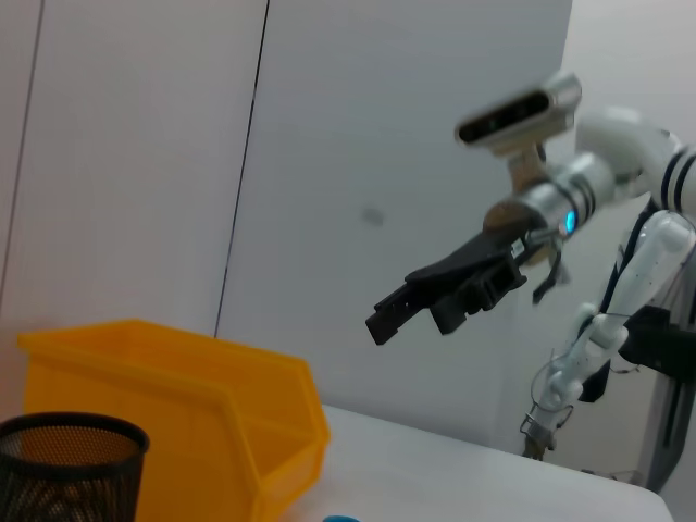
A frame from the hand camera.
(1) What's the range from the camera to point (660, 342) in centimetres? Just the number.
Solution: 196.1
(2) What depth would a depth sensor at the camera report for point (493, 457) in centimetres? Just the number.
Solution: 79.0
(3) How far would I have to move to get from point (614, 98) to point (339, 66) in a straight line in centimetres? Just the number.
Solution: 197.0
(4) Which is closer: point (122, 197), point (339, 66)?
Solution: point (122, 197)
(5) How much distance separates the camera from point (554, 322) in centimetres? Just the number.
Solution: 259.8
(6) Okay, point (614, 98) versus point (76, 312): which one's closer to the camera?
Solution: point (76, 312)
(7) I need the actual distance from point (122, 197) to point (493, 457), not the on-screen one. Report lengths in centimetres. Just the number.
Solution: 51.4
